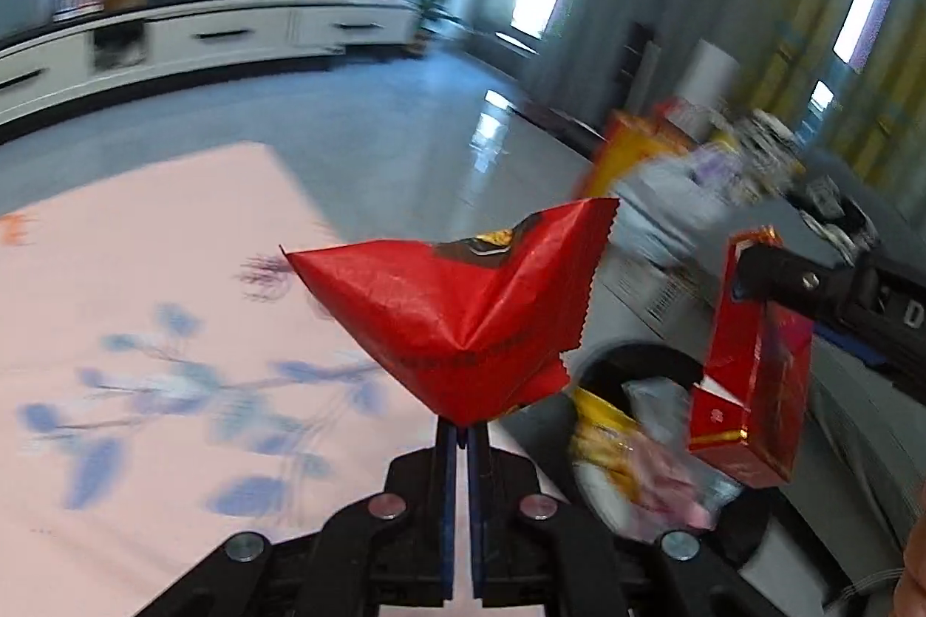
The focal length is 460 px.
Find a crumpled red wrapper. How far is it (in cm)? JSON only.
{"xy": [461, 318], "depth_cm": 9.8}
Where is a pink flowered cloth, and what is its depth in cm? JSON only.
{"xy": [106, 348], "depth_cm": 24.8}
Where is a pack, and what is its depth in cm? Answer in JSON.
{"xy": [754, 400], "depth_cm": 12.0}
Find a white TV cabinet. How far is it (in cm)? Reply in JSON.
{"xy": [165, 45], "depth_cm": 121.5}
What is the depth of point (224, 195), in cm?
38.9
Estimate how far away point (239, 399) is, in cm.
26.0
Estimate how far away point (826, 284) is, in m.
0.102
